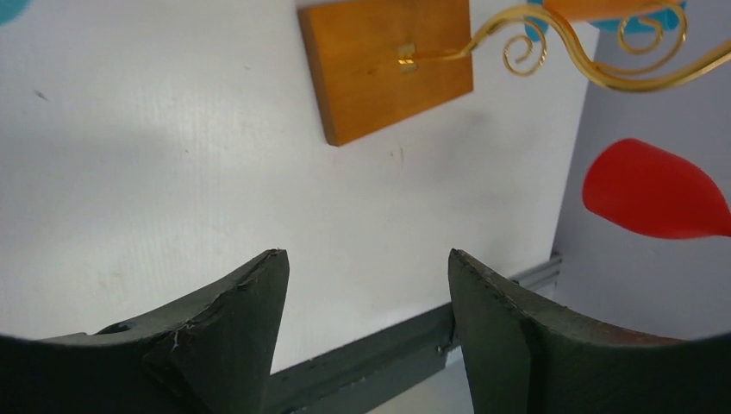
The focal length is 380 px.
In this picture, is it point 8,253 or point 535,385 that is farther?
point 8,253

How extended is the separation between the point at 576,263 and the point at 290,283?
0.71 m

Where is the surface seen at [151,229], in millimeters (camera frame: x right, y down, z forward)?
(-171, 15, 288)

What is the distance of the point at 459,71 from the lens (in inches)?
17.46

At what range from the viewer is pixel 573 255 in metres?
0.84

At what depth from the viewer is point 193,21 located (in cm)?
27.2

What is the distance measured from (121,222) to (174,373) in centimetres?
25.8

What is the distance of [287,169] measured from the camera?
1.152 ft

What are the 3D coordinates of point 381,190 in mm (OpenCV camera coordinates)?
(12, -24, 436)

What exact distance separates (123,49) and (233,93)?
7.8cm

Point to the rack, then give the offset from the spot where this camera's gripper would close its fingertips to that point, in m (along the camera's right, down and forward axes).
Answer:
(589, 68), offset (0.155, -0.119, 0.111)

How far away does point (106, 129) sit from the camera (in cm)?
25.4

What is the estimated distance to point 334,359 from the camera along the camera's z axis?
1.494 feet

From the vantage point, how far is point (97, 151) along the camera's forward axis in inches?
10.01

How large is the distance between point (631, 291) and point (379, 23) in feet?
2.47

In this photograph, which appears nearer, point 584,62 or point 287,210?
point 584,62

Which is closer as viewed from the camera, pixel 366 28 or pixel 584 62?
pixel 584 62

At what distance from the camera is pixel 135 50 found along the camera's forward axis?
10.01 inches
